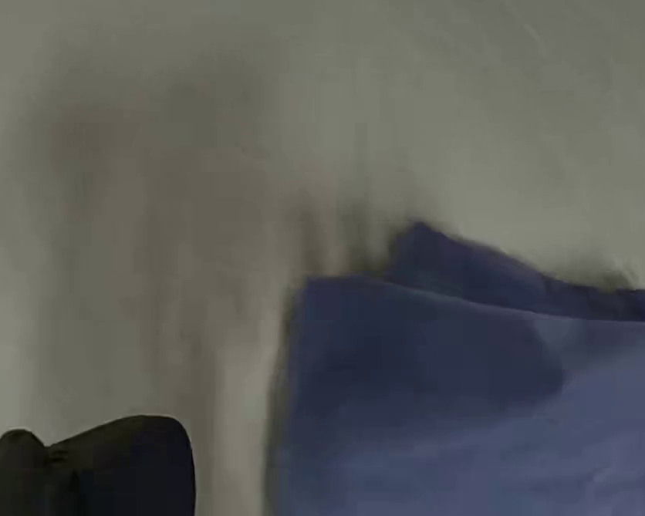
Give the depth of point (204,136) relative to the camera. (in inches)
7.2 inches

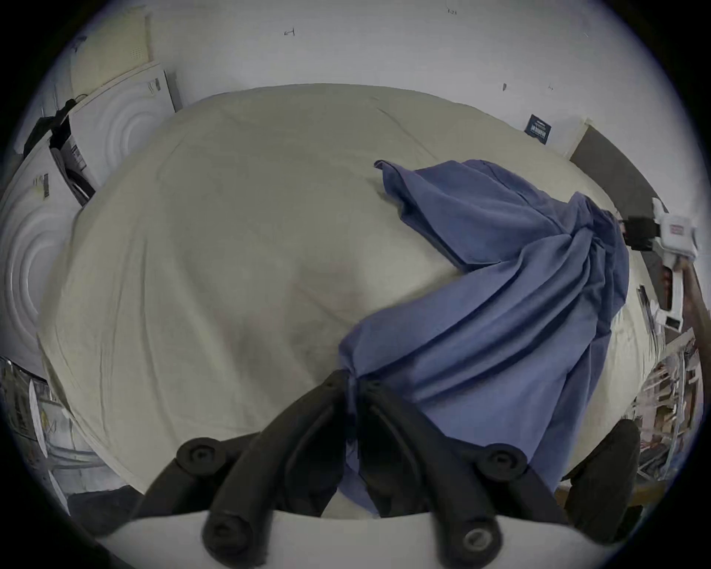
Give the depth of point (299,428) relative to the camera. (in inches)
2.4 inches

